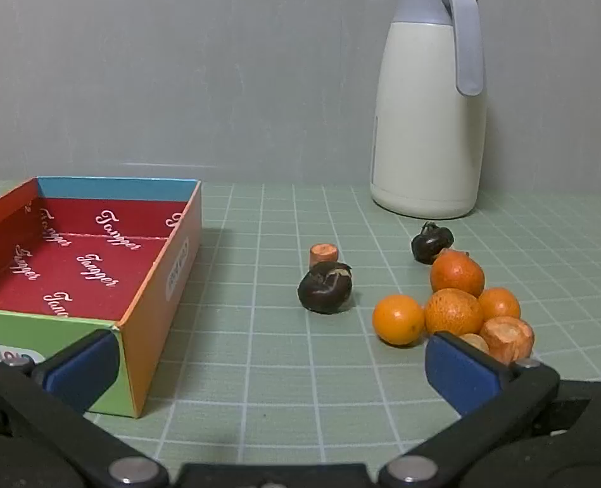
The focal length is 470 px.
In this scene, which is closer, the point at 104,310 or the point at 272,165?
the point at 104,310

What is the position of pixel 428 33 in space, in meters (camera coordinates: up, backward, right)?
(0.211, -0.431, 0.131)

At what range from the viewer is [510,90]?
0.597m

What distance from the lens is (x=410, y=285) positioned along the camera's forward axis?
0.365 m

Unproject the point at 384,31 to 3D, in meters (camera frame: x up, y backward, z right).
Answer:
(0.276, -0.569, 0.112)

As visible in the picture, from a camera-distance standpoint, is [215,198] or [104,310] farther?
[215,198]

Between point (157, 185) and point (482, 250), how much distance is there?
0.307m

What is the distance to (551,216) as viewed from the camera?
0.533m

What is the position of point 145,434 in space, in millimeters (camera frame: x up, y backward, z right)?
(-93, -207, -74)

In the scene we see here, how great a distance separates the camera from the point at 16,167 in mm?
623

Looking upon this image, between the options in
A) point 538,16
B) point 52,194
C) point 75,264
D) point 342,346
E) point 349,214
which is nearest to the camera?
point 342,346

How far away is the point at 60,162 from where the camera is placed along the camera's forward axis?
62.4 cm

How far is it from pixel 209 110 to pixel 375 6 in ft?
0.857

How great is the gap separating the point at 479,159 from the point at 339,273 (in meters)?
0.270

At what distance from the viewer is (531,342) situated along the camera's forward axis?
263 mm

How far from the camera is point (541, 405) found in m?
0.082

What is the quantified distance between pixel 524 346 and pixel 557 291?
0.129m

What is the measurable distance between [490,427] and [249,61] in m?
0.584

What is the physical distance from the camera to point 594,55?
574 mm

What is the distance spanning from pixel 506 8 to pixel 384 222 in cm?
36.9

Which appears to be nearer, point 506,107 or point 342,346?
point 342,346

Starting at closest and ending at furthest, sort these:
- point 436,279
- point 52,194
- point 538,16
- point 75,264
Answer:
1. point 436,279
2. point 75,264
3. point 52,194
4. point 538,16

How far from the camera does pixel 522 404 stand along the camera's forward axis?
0.079 metres
